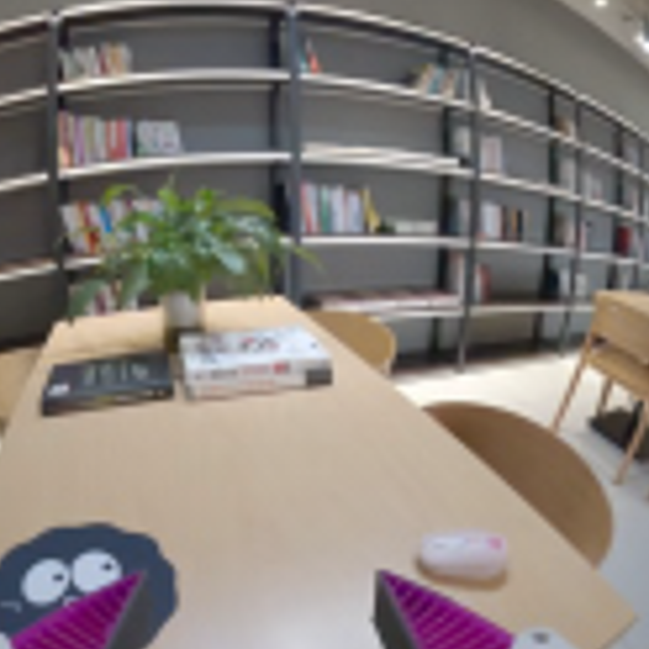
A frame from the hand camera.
**Question:** Say the depth of the leafy green potted plant at (187, 245). (in m) Round it.
**Answer:** 0.9 m

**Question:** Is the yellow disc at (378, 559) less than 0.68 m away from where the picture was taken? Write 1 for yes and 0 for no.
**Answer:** Not in frame

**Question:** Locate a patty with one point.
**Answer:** Patty not found

**Question:** Seen from the camera, which is farther off, pixel (60, 277) or the pale wooden table at (218, 472)?
**Answer:** Pixel (60, 277)

